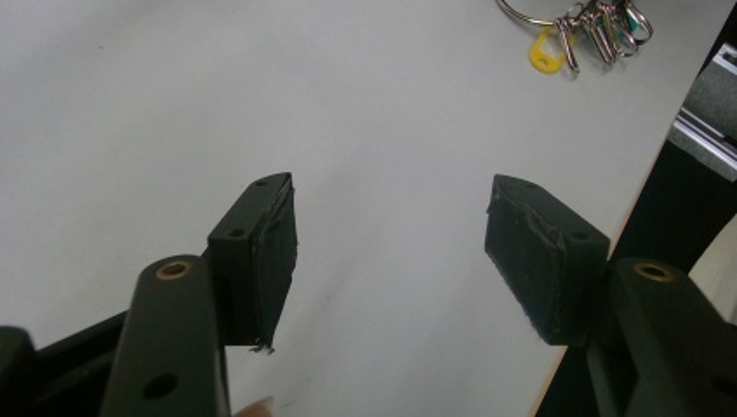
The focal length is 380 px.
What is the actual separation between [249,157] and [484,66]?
6.01 inches

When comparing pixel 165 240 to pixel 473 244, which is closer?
pixel 165 240

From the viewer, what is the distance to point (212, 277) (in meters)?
0.075

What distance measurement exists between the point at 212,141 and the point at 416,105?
0.365 ft

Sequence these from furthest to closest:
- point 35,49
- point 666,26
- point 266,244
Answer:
1. point 666,26
2. point 35,49
3. point 266,244

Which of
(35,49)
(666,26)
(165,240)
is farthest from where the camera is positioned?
(666,26)

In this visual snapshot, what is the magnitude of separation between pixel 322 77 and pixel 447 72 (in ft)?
0.250

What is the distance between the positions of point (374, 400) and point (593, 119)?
209mm

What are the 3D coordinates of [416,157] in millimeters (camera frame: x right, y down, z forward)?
(27, -27, 202)

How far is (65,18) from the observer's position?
0.196 m

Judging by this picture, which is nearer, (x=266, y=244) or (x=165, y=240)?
(x=266, y=244)

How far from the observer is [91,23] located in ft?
0.649

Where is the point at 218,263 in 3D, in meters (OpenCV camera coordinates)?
(-0.030, 0.011, 0.076)

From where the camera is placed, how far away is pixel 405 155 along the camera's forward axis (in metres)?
0.202

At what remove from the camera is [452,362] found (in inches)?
6.60

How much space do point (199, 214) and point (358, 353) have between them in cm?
9.5

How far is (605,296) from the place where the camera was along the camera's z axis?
7.6 centimetres

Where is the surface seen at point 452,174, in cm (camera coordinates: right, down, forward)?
(4.6, -1.8, 20.2)

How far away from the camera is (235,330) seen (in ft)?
0.261

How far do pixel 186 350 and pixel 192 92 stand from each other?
0.172 metres

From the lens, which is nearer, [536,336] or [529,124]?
[536,336]

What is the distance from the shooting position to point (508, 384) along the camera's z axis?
0.168m

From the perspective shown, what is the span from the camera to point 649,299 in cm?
6.5
